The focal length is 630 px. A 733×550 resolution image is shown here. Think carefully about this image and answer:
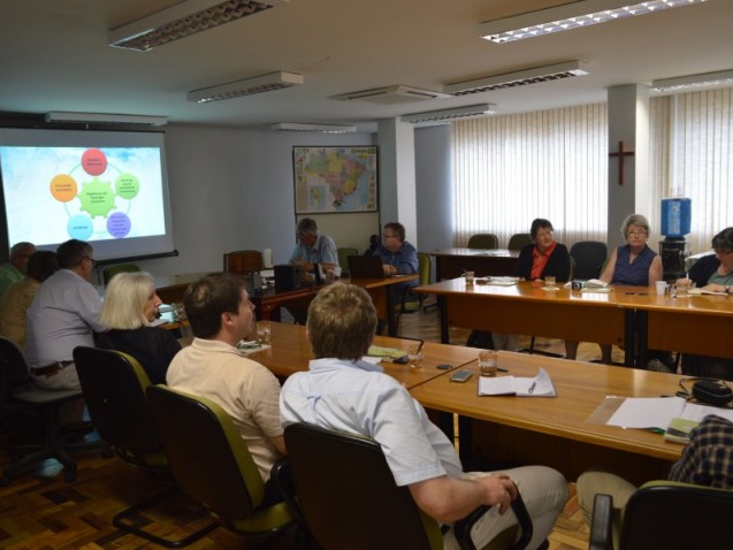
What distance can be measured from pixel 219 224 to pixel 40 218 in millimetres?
2619

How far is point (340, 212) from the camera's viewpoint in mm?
9367

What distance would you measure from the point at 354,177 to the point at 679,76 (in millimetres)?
4298

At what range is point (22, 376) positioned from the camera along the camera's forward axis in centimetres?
349

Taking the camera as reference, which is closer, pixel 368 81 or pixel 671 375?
pixel 671 375

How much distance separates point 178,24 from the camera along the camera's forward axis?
11.6 ft

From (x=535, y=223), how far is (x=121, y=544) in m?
4.00

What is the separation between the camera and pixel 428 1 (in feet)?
11.4

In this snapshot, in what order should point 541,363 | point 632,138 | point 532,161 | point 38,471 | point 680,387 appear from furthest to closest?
1. point 532,161
2. point 632,138
3. point 38,471
4. point 541,363
5. point 680,387

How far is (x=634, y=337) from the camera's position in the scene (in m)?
4.28

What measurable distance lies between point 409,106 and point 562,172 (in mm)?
2491

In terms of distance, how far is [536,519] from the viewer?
6.58 ft

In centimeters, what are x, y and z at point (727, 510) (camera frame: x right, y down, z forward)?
(72, 47, 128)

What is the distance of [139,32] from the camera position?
3521 millimetres

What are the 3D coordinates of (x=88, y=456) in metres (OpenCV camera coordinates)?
(-1.73, 1.12, 3.84)

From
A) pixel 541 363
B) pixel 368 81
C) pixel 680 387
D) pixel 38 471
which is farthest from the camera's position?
pixel 368 81

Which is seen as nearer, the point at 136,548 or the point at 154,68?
the point at 136,548

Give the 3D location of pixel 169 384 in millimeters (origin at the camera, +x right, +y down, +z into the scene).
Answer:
(-745, 416, 2357)

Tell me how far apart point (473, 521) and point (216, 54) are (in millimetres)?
3818

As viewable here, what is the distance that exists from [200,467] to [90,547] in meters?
1.11

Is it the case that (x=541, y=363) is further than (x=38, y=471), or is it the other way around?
(x=38, y=471)

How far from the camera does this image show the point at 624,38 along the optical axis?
15.2ft

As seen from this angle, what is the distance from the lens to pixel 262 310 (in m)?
5.13
